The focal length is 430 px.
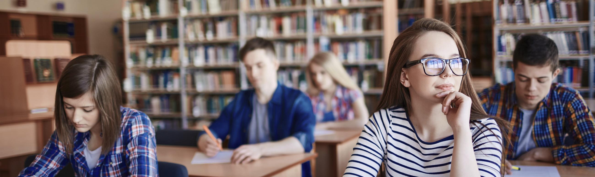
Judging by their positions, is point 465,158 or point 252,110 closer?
point 465,158

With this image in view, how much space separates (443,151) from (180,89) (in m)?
5.34

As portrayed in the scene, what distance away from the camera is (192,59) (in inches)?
239

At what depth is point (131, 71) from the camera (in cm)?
660

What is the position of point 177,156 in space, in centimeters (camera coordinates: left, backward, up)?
(61, -216, -34)

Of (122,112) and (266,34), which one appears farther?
(266,34)

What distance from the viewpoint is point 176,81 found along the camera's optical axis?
6.18 meters

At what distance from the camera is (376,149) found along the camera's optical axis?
1.29 m

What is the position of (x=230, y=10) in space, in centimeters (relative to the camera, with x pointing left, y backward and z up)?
(90, -570, 105)

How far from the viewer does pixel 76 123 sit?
4.98 feet

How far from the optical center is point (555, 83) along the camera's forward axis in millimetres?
1979

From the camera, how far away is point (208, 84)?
19.6ft

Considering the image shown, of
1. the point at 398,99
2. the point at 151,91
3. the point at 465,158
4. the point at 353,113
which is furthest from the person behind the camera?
the point at 151,91

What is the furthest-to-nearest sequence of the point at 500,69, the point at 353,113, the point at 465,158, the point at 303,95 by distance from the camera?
the point at 500,69 → the point at 353,113 → the point at 303,95 → the point at 465,158

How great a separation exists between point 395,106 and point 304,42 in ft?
13.4

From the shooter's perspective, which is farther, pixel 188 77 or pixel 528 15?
pixel 188 77

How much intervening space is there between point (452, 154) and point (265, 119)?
1402 millimetres

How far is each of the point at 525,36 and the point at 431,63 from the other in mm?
1059

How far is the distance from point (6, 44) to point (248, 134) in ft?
9.14

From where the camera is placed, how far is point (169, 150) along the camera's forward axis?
2.30 meters

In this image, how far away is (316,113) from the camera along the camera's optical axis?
3.62m

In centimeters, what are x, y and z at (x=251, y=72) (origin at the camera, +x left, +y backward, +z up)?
(26, -236, 9)

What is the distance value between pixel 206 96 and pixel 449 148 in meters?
5.30
